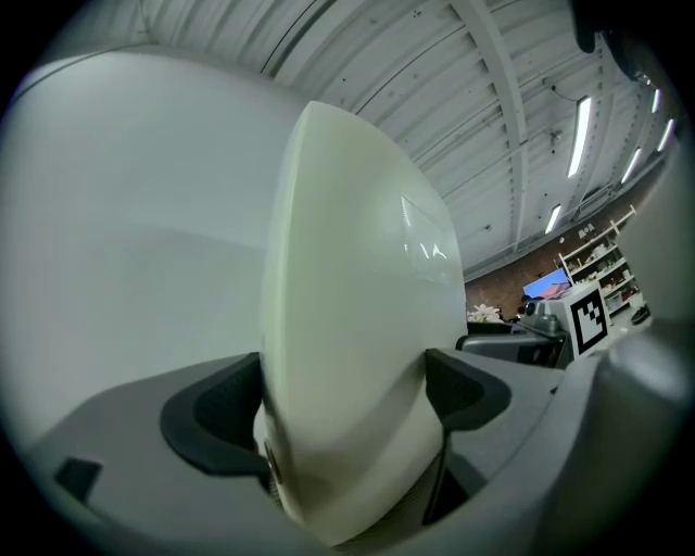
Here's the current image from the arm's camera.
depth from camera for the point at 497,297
4.65 metres

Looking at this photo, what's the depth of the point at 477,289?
5.01 metres

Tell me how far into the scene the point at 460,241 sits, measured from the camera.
3.14 metres

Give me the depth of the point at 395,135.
1.25 metres

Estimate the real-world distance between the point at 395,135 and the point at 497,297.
6.32 metres

